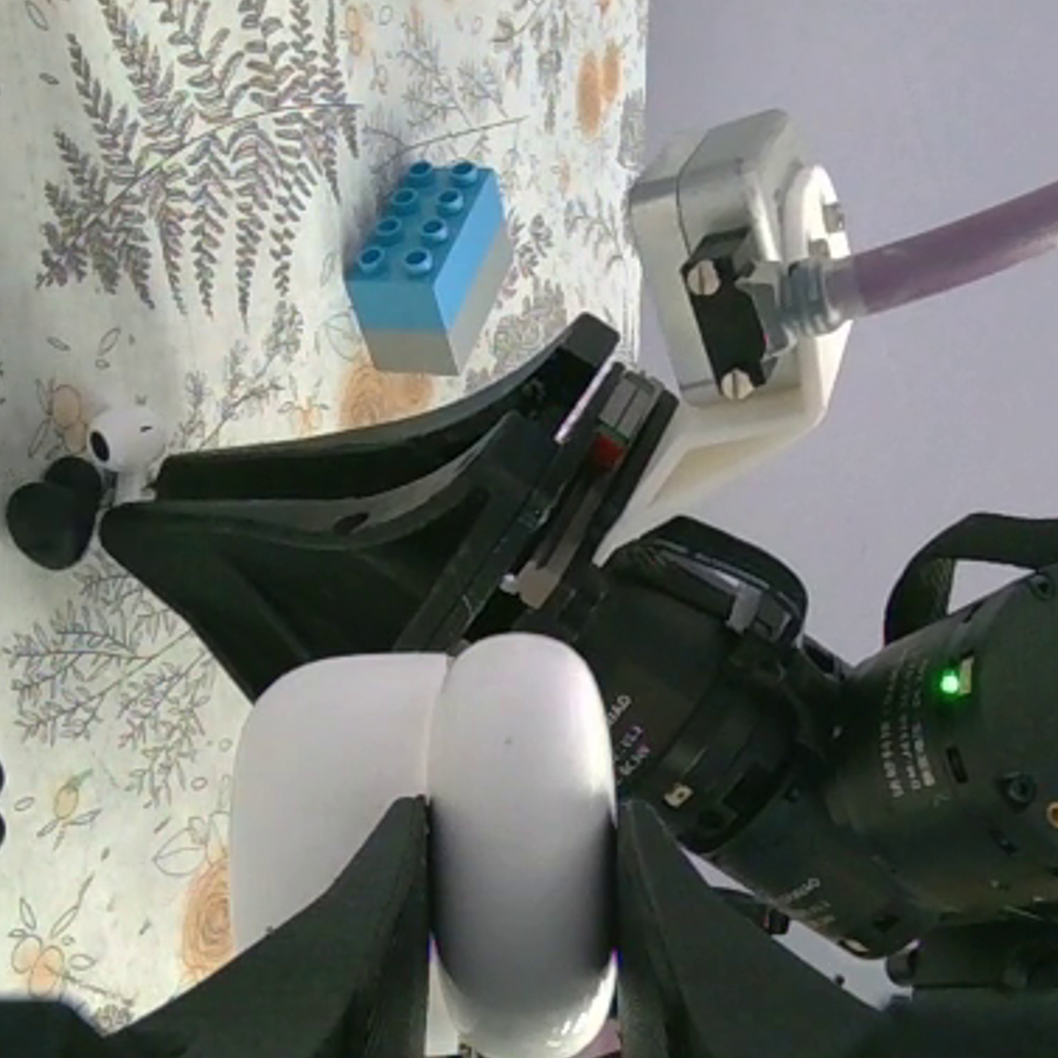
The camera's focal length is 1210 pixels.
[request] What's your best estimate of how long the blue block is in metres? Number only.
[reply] 0.076
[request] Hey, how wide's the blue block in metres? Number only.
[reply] 0.048
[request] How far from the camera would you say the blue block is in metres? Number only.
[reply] 0.383
